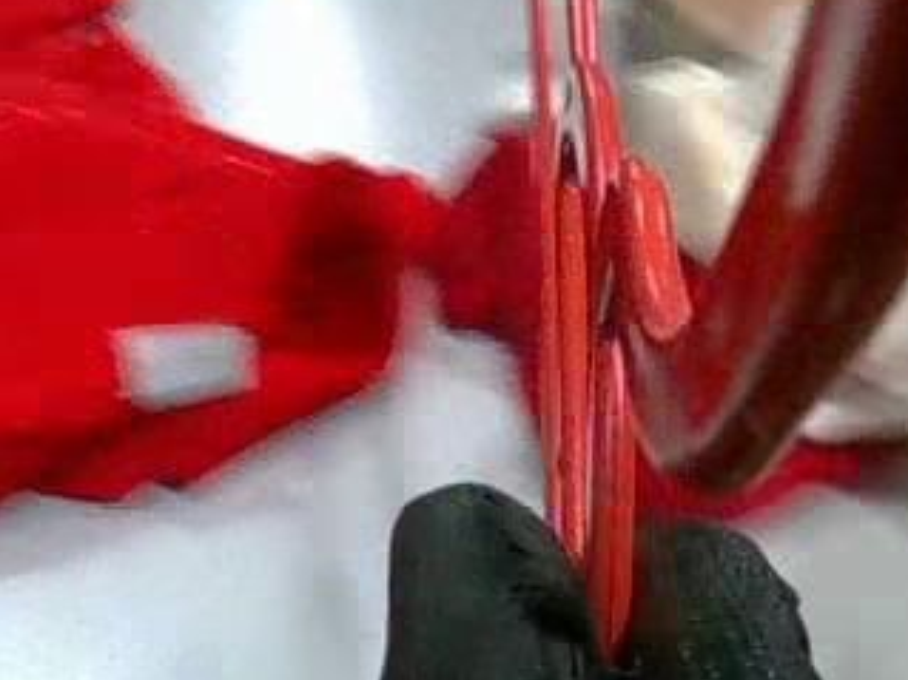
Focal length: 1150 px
Left or right: in which direction does the small sewn label need to move to be horizontally centred, with the camera kept still?
Answer: right
Looking at the gripper camera image, is the small sewn label narrower than 5 cm?
Answer: yes
